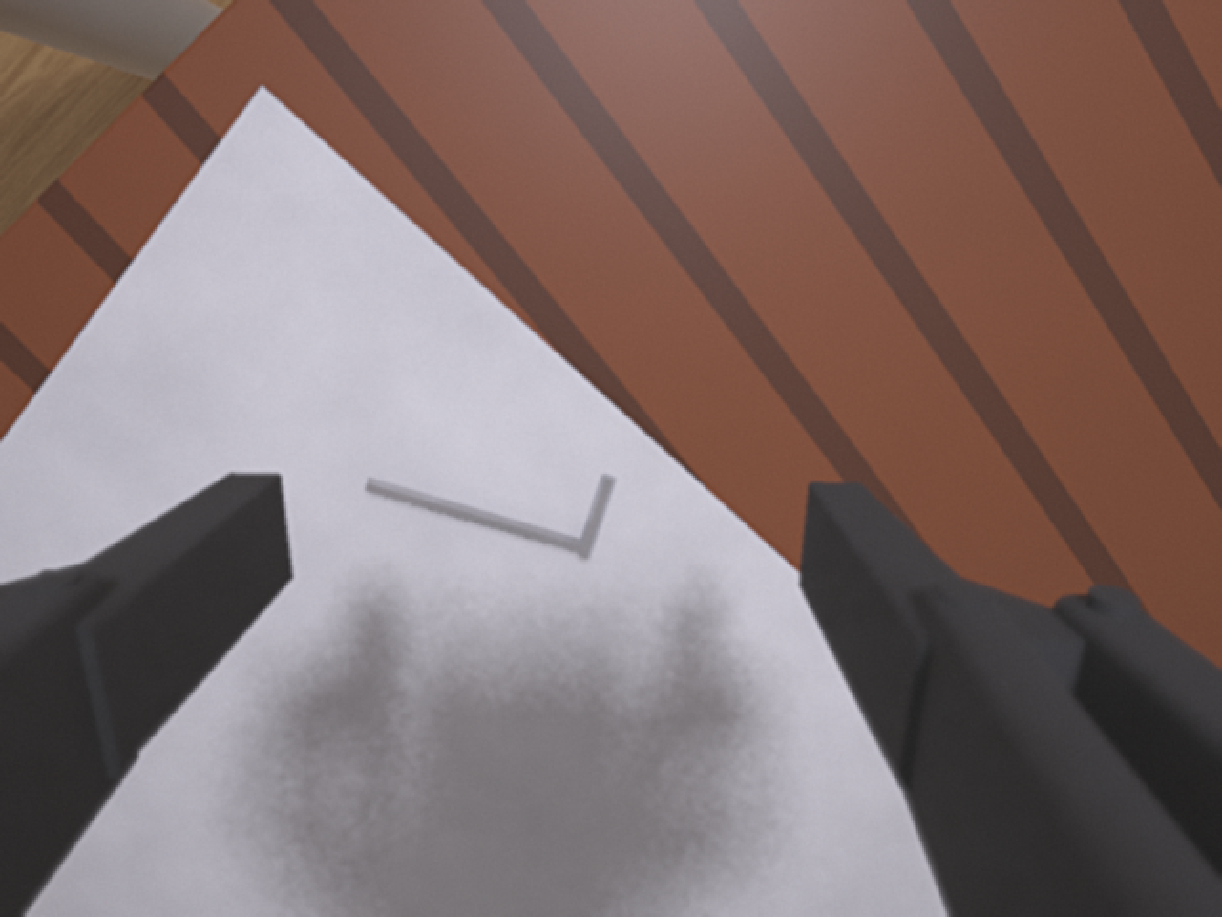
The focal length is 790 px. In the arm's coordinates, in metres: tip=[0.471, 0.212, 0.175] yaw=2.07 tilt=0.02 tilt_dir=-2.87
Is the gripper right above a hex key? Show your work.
Hex key: pixel (505, 522)
Where the gripper would land: (576, 388)
Offset right in the image ≈ -0.022 m
Offset up in the image ≈ -0.040 m
Image right, in the arm's axes = (cos(yaw), sin(yaw)) = (cos(2.07), sin(2.07)) = (-0.479, 0.878)
Image up, in the arm's axes = (-sin(yaw), cos(yaw)) = (-0.878, -0.479)
Move = offset right · image right + offset up · image up = -0.022 · (-0.479, 0.878) + (-0.040) · (-0.878, -0.479) = (0.046, 0.000) m
Target = tip + move = (0.471, 0.212) + (0.046, 0.000) = (0.517, 0.212) m
Distance to move = √(0.046² + 0.000²) = 0.046 m
Lined up (within 0.02 m)? 0.046 ≥ 0.02, so no
